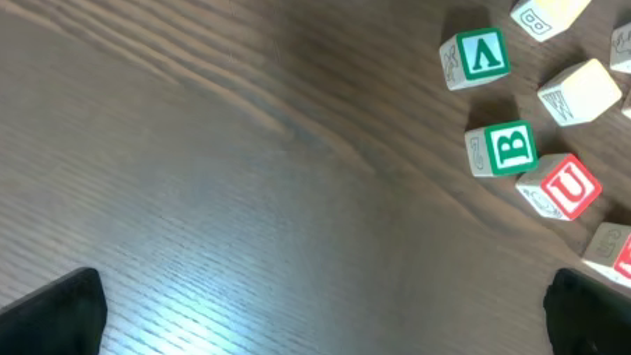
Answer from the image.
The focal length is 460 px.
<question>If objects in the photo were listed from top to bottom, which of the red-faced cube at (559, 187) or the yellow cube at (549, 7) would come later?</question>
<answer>the red-faced cube</answer>
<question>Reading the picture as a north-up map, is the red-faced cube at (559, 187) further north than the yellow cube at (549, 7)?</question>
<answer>no</answer>
